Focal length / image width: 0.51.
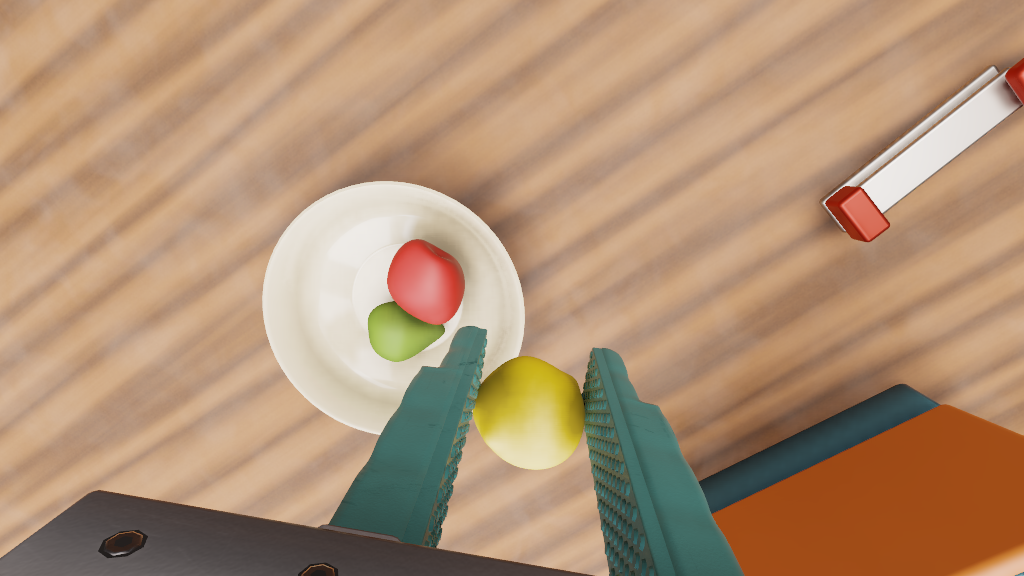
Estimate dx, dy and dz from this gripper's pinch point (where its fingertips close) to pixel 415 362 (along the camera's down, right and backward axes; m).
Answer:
(0.025, -0.079, -0.190)

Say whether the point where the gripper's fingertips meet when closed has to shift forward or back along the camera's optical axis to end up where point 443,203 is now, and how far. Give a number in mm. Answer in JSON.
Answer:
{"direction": "forward", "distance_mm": 128}

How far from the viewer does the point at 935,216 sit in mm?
366

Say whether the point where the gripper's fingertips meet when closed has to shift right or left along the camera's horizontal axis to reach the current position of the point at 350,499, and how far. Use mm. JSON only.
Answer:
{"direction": "left", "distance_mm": 37}

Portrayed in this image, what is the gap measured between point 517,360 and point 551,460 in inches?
1.39

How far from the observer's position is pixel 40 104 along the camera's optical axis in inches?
14.81

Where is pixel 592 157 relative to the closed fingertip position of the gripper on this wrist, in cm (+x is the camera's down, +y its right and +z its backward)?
(-11.9, 4.6, -16.1)

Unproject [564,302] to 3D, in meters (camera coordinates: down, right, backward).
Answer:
(0.011, 0.038, -0.391)

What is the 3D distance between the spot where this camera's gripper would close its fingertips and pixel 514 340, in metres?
0.144

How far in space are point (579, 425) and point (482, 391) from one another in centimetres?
3.6

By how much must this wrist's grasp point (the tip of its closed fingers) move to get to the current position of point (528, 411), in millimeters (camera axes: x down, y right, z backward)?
(10, -3, 32)

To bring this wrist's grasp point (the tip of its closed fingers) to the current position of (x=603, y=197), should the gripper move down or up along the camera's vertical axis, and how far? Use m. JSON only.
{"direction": "up", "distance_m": 0.093}

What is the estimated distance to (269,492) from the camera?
0.438m

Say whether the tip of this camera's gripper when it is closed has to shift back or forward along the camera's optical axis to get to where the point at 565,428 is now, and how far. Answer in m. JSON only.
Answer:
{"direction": "back", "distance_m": 0.031}

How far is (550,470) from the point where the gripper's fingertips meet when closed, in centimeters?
24.5

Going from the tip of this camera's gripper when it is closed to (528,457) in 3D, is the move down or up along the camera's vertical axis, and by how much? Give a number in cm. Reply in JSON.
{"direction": "down", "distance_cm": 2.6}

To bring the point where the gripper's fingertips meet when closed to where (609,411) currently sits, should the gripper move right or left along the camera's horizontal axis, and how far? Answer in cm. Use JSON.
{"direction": "right", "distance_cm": 1.9}

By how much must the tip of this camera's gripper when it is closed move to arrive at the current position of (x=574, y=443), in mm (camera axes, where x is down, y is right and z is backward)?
(23, 13, 23)

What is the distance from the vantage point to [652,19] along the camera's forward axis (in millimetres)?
346

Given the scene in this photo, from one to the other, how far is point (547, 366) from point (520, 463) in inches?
1.35
